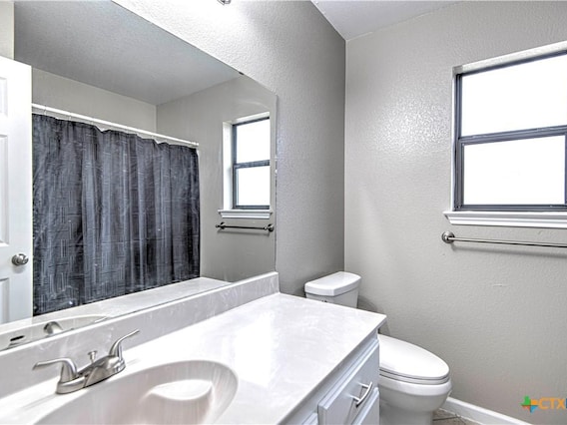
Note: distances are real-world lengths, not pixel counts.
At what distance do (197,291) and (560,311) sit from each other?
1.78 meters

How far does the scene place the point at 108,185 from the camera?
0.83 meters

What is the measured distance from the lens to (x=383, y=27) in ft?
6.40

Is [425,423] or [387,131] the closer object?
[425,423]

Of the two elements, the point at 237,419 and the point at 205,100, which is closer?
the point at 237,419

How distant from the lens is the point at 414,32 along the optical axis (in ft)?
6.08

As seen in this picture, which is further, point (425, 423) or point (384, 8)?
point (384, 8)

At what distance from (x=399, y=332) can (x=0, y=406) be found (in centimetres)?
195

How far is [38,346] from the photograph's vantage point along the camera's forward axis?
2.16ft

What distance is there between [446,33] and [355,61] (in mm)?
572

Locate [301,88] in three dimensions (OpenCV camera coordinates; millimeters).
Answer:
(105, -700, 1649)

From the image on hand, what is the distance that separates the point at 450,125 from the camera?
1.73 m

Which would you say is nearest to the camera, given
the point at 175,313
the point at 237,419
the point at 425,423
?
the point at 237,419

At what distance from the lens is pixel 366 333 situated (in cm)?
93

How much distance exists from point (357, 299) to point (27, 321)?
1.79 m

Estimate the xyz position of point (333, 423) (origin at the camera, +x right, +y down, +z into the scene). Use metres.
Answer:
(0.13, 0.53, 0.74)

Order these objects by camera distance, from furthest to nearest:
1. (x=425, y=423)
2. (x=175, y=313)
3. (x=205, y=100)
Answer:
(x=425, y=423) > (x=205, y=100) > (x=175, y=313)

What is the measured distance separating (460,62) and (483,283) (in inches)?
51.1

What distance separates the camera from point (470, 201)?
1.78 metres

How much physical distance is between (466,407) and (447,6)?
2369 mm

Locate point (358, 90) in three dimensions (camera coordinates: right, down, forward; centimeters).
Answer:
(53, -86, 206)

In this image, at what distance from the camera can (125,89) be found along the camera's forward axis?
894 mm

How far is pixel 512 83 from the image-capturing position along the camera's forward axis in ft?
5.48
